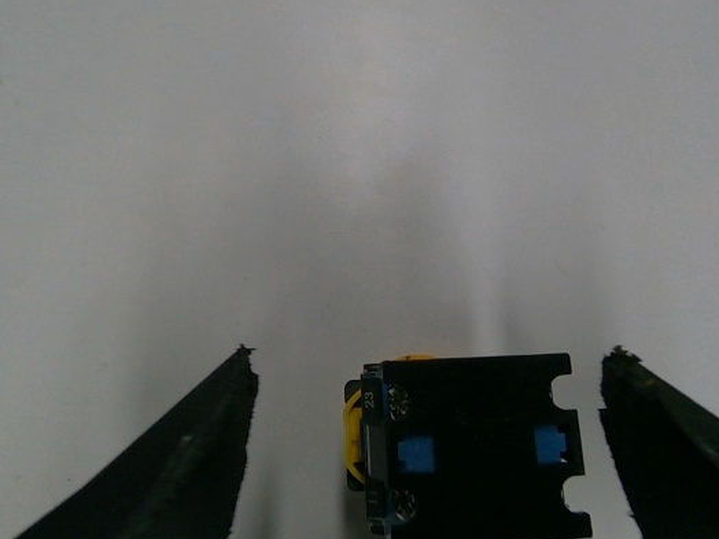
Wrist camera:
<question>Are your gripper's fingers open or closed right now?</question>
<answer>They are open, with a gap between them.</answer>
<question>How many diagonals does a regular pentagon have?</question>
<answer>A regular pentagon has five diagonals.</answer>
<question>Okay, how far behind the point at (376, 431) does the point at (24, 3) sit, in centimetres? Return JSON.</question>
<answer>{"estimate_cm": 10.5}</answer>
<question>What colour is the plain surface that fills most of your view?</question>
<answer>Light grey</answer>
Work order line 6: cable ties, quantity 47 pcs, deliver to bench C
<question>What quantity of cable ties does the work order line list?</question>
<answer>47 pcs</answer>
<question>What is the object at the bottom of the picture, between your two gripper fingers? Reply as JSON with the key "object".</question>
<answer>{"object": "electrical component with screw terminals"}</answer>
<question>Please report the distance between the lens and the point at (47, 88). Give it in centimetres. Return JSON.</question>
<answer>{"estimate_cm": 19.1}</answer>
